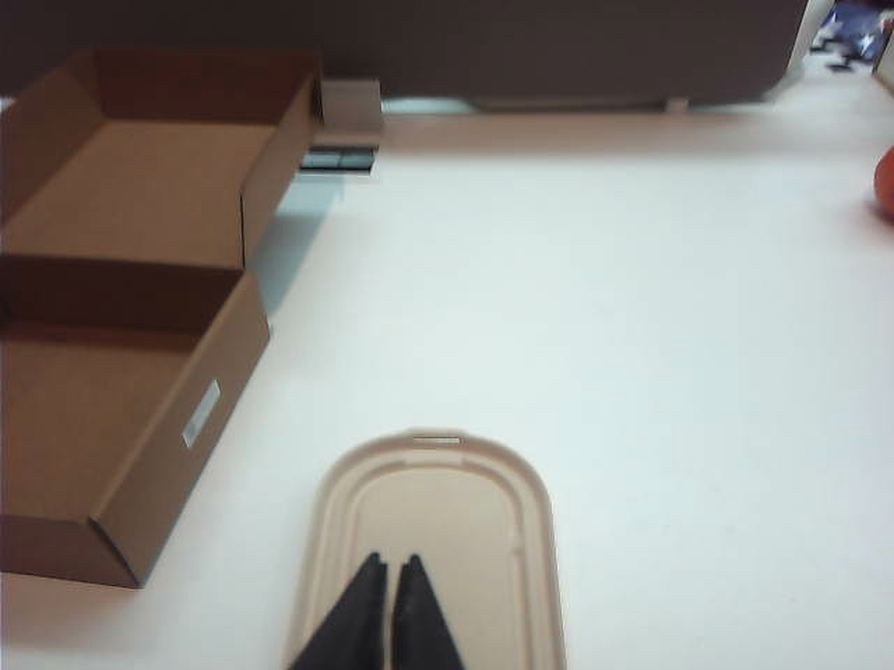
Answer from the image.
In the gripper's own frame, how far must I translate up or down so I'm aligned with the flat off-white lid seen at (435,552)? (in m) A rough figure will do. down: 0.18 meters
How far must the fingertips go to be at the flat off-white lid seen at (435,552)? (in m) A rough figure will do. approximately 0.24 meters
